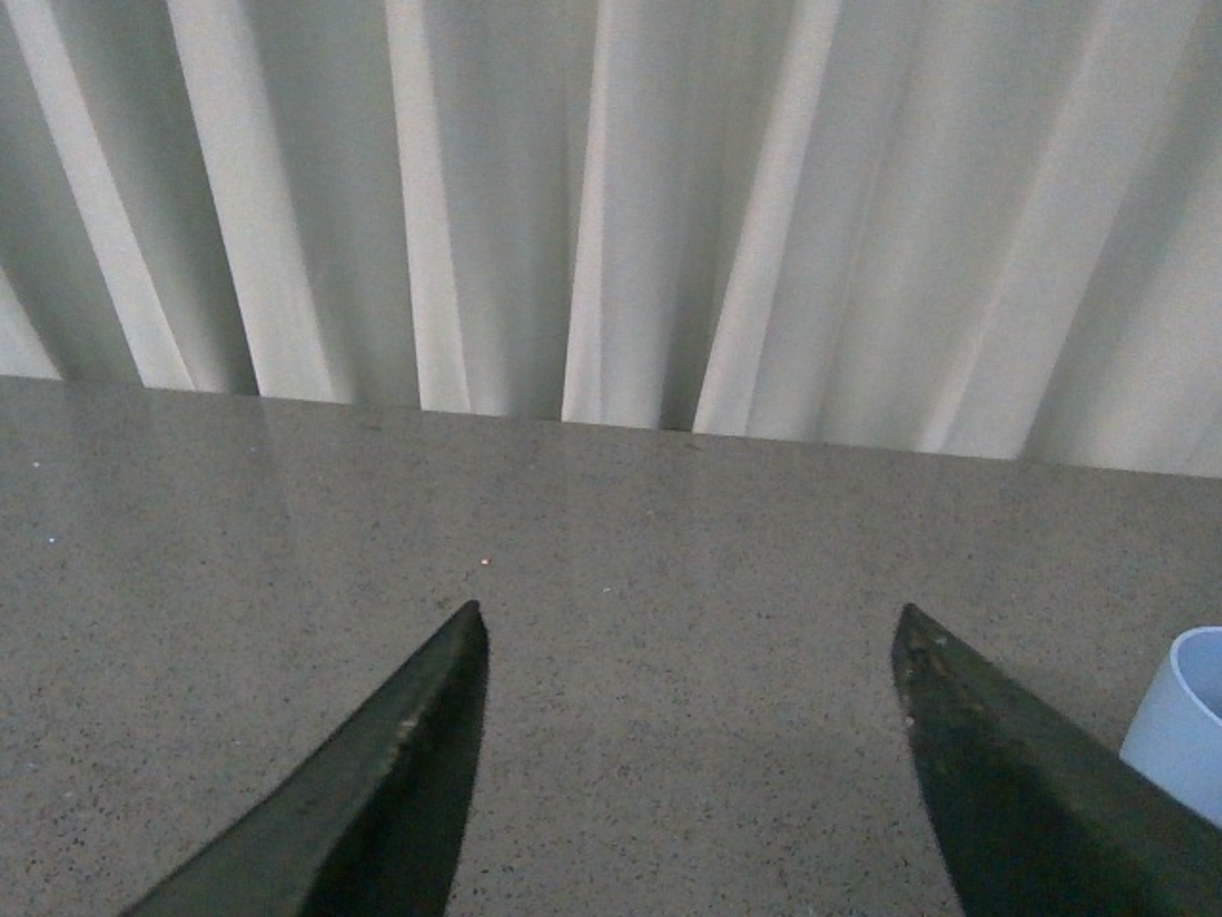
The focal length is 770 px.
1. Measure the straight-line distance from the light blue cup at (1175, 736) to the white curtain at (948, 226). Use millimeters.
About 379 millimeters.
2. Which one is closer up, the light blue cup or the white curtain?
The light blue cup.
